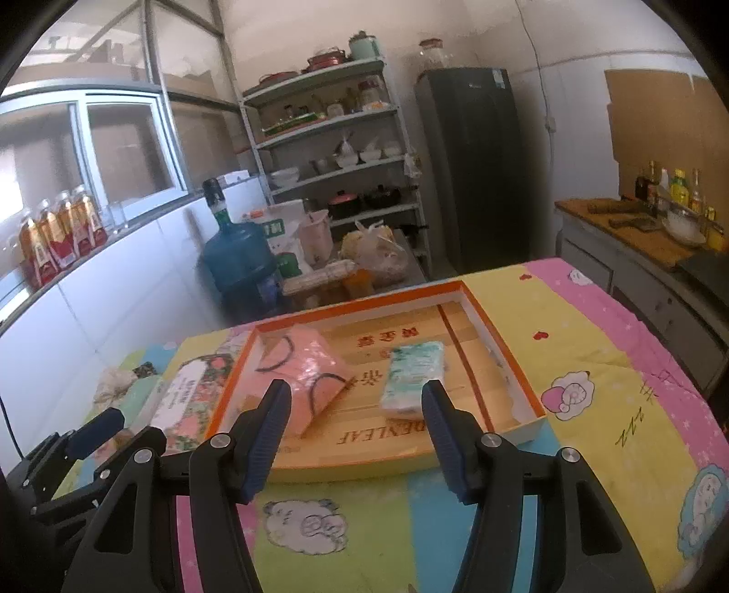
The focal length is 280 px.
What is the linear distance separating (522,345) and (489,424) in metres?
0.110

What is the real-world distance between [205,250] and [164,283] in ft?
0.796

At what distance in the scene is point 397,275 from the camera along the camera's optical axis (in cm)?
104.5

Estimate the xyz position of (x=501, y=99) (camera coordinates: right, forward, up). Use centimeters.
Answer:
(87.3, 117.9, 129.6)

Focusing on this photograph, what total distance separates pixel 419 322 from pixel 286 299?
2.676 feet

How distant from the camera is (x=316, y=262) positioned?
1441 mm

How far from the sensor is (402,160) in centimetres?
165.8

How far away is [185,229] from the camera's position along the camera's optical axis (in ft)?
2.870

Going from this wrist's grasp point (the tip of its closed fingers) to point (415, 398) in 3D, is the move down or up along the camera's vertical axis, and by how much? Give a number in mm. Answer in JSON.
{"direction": "down", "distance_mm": 34}

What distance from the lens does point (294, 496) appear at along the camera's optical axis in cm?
19.6

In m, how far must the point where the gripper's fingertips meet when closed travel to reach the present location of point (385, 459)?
0.085

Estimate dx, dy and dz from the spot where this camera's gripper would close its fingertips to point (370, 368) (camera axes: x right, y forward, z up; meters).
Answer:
(0.011, 0.173, -0.025)

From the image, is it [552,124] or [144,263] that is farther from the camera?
[552,124]

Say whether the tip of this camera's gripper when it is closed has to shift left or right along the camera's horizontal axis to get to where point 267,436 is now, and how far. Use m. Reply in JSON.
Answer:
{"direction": "left", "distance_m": 0.033}

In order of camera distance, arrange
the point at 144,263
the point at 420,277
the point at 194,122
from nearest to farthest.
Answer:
the point at 144,263, the point at 420,277, the point at 194,122

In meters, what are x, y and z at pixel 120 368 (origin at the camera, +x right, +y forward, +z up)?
(-0.568, 0.480, -0.134)

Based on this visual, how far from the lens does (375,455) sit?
0.215 metres

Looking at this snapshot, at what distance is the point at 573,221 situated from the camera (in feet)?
2.415

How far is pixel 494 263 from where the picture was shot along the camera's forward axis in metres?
1.826

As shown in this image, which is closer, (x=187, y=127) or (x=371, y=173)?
(x=187, y=127)

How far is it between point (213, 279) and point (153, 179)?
20.17 inches

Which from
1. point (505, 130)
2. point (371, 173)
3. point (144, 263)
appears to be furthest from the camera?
point (371, 173)

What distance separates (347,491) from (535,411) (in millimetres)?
162

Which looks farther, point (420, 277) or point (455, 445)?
point (420, 277)

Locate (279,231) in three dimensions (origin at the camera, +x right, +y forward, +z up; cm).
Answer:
(-37.7, 126.1, 38.3)

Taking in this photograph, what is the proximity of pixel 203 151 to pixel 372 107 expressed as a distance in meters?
1.106

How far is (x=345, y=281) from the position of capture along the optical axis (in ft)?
3.255
